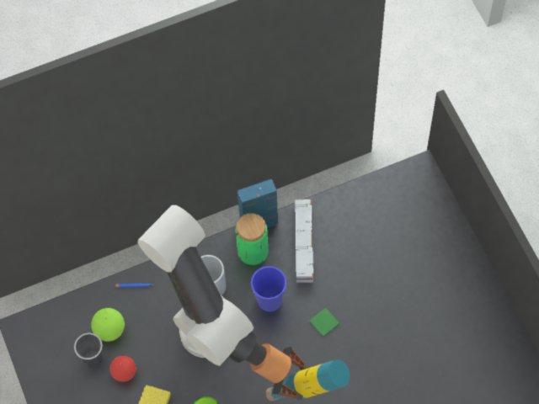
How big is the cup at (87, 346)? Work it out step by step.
Real size ≈ 7.8 cm
Opposite edges: (78, 337), (102, 360)
Apparent size = √((102 - 78)² + (360 - 337)²) = 33 px
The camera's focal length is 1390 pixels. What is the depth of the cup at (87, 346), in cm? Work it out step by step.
Distance = focal length × real size / apparent size = 1390 × 7.8 / 33 = 328.5 cm
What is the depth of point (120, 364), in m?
3.261
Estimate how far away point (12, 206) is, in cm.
361.8
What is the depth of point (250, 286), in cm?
339.8
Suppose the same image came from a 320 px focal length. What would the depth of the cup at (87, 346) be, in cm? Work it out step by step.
Distance = focal length × real size / apparent size = 320 × 7.8 / 33 = 75.6 cm
